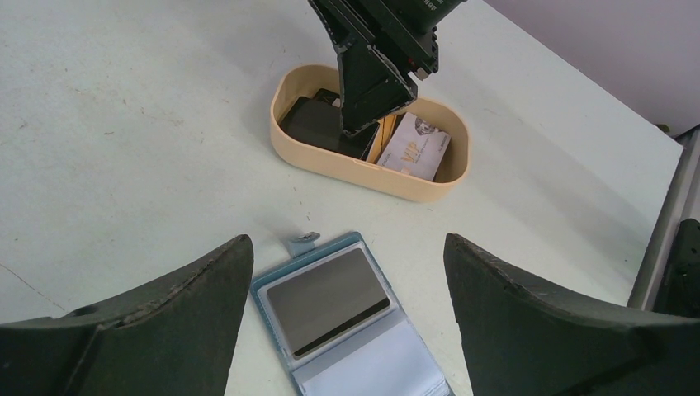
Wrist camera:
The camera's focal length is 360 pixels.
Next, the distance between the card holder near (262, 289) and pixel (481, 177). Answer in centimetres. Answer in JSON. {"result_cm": 25.5}
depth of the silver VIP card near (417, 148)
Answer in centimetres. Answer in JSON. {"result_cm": 35.2}
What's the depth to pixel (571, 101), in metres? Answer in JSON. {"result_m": 0.488}
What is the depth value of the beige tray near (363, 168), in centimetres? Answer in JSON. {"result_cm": 30.7}
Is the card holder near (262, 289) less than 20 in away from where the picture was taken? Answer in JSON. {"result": true}
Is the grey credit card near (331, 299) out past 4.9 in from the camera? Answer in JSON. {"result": true}
